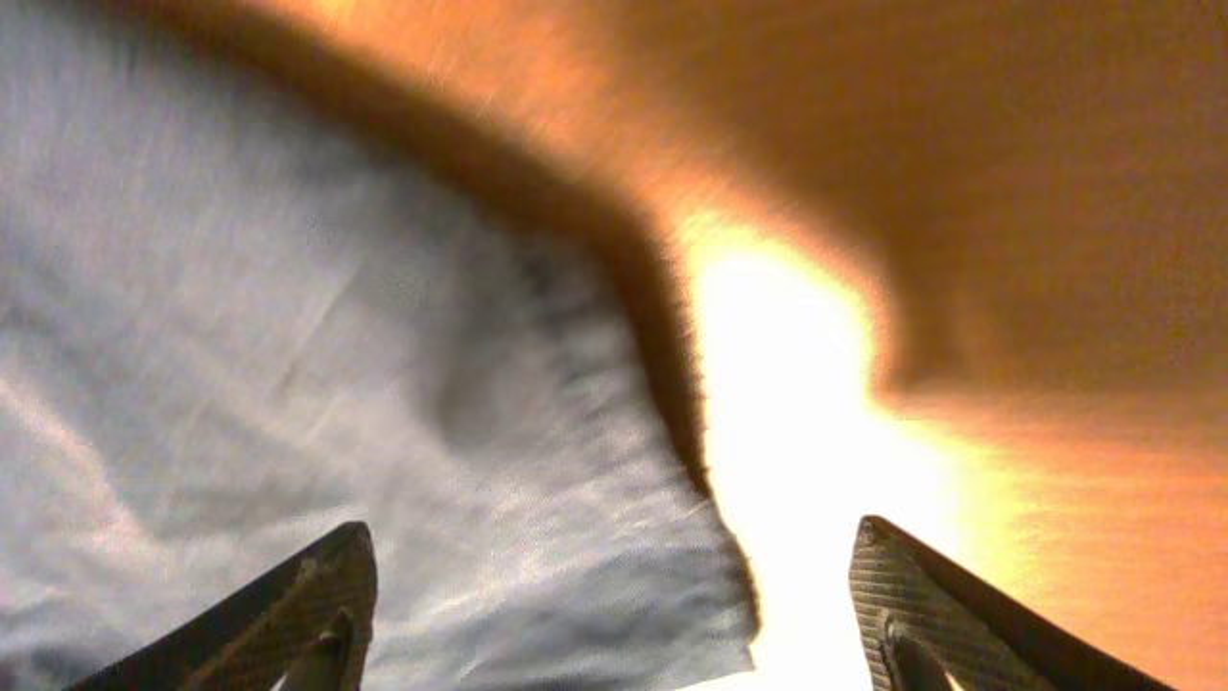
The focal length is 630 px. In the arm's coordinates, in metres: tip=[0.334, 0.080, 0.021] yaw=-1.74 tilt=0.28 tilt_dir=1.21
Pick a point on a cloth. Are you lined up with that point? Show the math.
Cloth: at (304, 357)
Spot straight below the gripper: (656, 451)
Offset right in the image ~ -0.084 m
Offset up in the image ~ 0.010 m
Image right, in the arm's axes = (cos(yaw), sin(yaw)) = (cos(-1.74), sin(-1.74)) = (-0.168, -0.986)
Image up, in the arm's axes = (-sin(yaw), cos(yaw)) = (0.986, -0.168)
Move = offset right * image right + offset up * image up = -0.084 * (-0.168, -0.986) + 0.010 * (0.986, -0.168) = (0.024, 0.081) m
New position = tip + move = (0.334, 0.080) + (0.024, 0.081) = (0.358, 0.161) m
Distance to move = sqrt(0.024**2 + 0.081**2) = 0.084 m
Lined up (within 0.02 m)? 0.084 >= 0.02, so no
